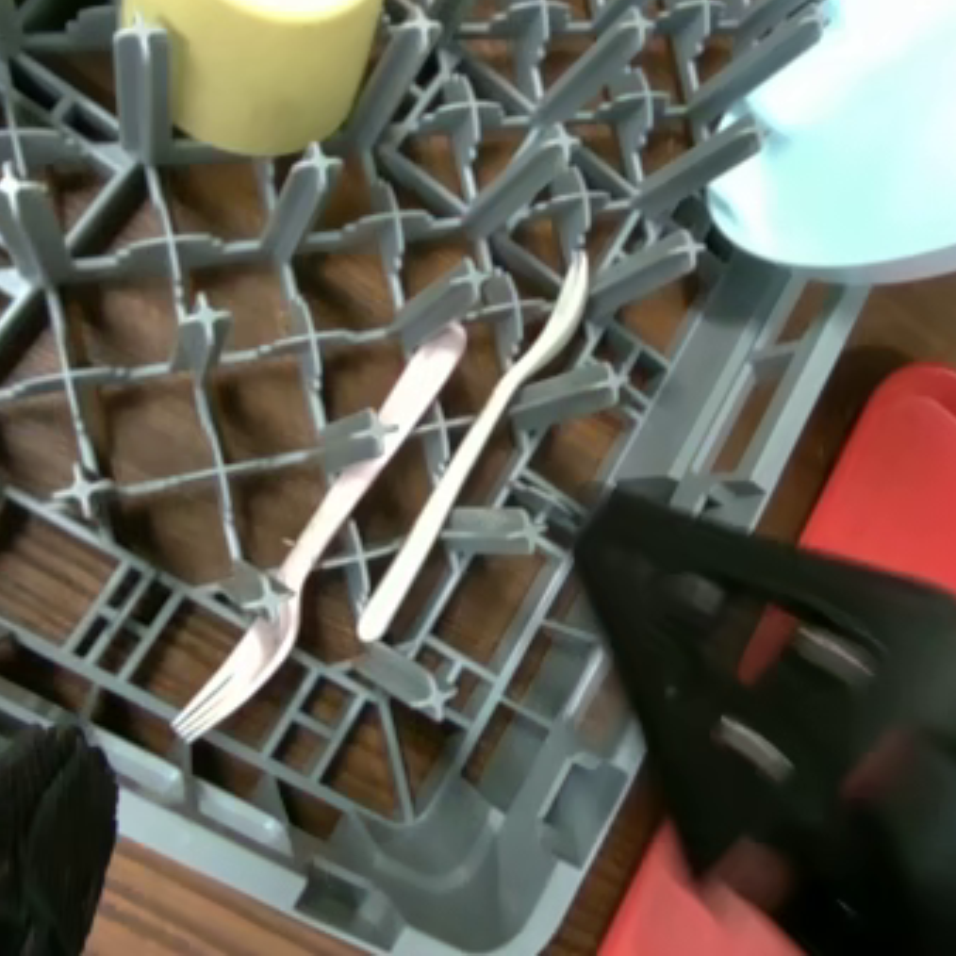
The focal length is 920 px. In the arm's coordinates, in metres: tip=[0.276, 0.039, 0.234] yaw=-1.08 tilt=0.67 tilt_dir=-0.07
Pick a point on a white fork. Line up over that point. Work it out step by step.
White fork: at (275, 626)
Going straight down, the gripper lands at: (285, 609)
Error right in the image ≈ -0.003 m
Error up in the image ≈ -0.005 m
Image right, in the arm's axes = (cos(yaw), sin(yaw)) = (cos(-1.08), sin(-1.08)) = (0.471, -0.882)
Image up, in the arm's axes = (-sin(yaw), cos(yaw)) = (0.882, 0.471)
Move = error right · image right + error up · image up = -0.003 · (0.471, -0.882) + (-0.005) · (0.882, 0.471) = (-0.006, 0.000) m
New position = tip + move = (0.276, 0.039) + (-0.006, 0.000) = (0.270, 0.039) m
Length of the move = √((-0.006)² + 0.000²) = 0.006 m
Lined up before moving (within 0.02 m)? 0.006 < 0.02, so yes
